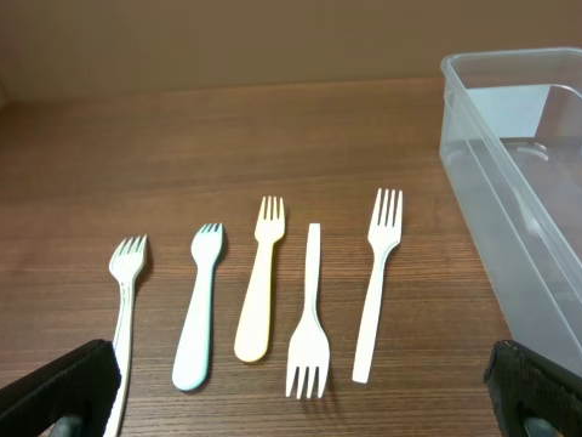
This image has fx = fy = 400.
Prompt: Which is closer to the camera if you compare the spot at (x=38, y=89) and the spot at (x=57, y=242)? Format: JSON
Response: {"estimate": "spot at (x=57, y=242)"}

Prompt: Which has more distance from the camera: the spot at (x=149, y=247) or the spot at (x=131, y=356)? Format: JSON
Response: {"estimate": "spot at (x=149, y=247)"}

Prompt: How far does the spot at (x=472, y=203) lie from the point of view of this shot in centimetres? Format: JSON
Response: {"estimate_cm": 32.1}

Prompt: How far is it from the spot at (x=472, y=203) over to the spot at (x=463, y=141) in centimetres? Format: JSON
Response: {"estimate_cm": 5.3}

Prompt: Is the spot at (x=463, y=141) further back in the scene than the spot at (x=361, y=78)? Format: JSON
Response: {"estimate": false}

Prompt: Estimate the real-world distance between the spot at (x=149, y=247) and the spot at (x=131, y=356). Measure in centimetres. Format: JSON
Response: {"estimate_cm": 10.9}

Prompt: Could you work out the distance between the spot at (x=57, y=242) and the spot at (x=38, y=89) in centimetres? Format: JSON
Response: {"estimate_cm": 40.3}

